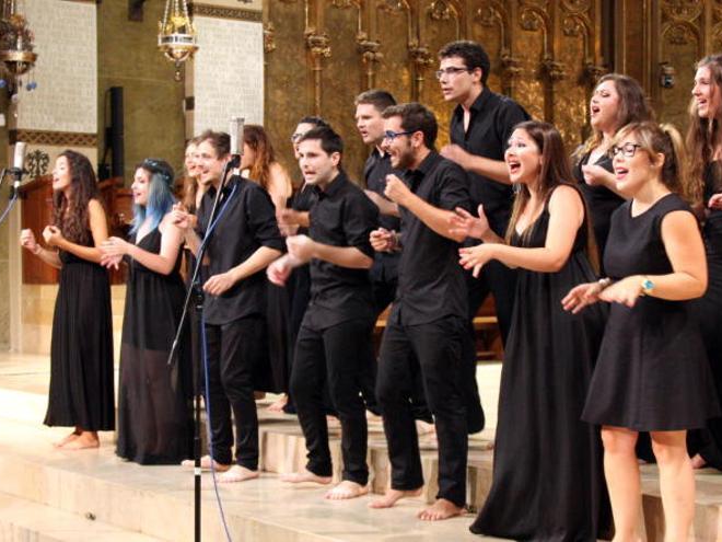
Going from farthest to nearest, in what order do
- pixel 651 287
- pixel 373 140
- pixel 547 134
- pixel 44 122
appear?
pixel 44 122 → pixel 373 140 → pixel 547 134 → pixel 651 287

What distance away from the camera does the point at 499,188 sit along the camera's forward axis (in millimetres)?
5360

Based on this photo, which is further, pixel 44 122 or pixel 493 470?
pixel 44 122

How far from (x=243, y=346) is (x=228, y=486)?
609 millimetres

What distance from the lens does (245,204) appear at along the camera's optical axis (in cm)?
601

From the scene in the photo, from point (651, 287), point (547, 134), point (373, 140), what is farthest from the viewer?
point (373, 140)

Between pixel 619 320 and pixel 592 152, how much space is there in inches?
39.5

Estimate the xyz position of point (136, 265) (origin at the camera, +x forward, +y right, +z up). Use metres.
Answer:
(6.52, -1.09, 0.03)

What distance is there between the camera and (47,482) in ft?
21.3

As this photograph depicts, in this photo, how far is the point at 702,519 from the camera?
4301mm

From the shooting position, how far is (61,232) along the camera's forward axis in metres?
6.85

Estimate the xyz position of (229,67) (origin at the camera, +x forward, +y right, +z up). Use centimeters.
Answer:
(1108, -108, 167)

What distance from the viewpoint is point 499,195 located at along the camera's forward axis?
211 inches

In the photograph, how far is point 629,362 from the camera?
13.2 ft

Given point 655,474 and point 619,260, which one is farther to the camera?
point 655,474

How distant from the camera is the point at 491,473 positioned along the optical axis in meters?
5.04

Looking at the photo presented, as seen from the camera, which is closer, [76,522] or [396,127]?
[396,127]

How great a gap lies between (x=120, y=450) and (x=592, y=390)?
3.22 meters

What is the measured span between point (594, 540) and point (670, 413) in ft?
2.11

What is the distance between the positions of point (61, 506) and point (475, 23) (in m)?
7.34

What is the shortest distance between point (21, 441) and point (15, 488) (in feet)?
1.91

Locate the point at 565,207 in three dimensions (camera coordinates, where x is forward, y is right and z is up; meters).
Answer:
(4.44, 0.67, 0.21)

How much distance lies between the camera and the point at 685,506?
3.95m
